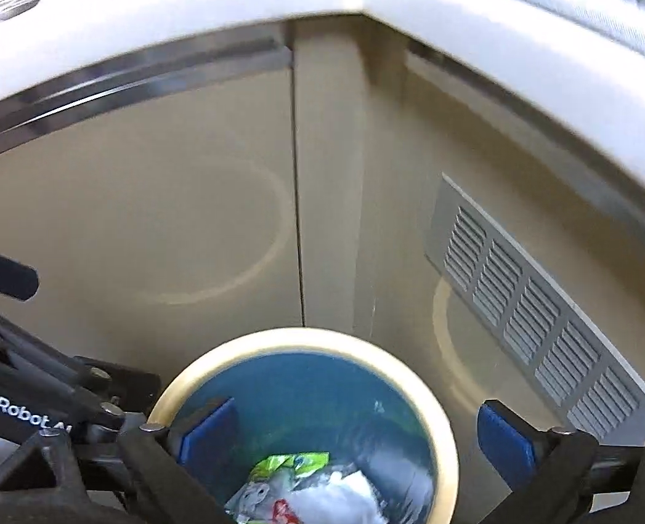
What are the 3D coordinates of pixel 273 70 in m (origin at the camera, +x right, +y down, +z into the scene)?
(-0.039, -0.145, 0.330)

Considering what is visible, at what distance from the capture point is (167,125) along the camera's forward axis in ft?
1.050

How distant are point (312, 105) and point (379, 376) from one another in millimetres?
268

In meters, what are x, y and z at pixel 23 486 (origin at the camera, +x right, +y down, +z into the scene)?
(-0.059, 0.042, 0.068)

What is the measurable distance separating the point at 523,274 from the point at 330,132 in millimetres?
207

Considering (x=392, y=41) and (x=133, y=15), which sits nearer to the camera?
(x=133, y=15)

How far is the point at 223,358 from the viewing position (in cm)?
45.2

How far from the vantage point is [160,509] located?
0.206 ft

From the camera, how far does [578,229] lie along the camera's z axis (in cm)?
22.3

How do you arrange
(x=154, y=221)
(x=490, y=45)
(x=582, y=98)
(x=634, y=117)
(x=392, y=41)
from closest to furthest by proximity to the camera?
(x=634, y=117) → (x=582, y=98) → (x=490, y=45) → (x=392, y=41) → (x=154, y=221)

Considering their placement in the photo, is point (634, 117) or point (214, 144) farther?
point (214, 144)

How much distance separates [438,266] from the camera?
369 millimetres

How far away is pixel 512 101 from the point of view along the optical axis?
0.238m

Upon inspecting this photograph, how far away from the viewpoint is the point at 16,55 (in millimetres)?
221

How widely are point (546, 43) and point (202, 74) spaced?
22.8cm

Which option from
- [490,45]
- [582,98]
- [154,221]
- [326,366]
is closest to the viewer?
[582,98]

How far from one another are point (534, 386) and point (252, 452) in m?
0.384

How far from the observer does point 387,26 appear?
320 millimetres

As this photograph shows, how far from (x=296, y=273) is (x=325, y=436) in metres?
0.225

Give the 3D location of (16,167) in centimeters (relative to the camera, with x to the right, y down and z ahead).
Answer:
(-22.2, -7.1, 27.7)

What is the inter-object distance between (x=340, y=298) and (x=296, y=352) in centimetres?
10.9

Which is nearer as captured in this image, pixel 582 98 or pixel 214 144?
pixel 582 98

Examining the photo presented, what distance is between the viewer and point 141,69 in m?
0.280
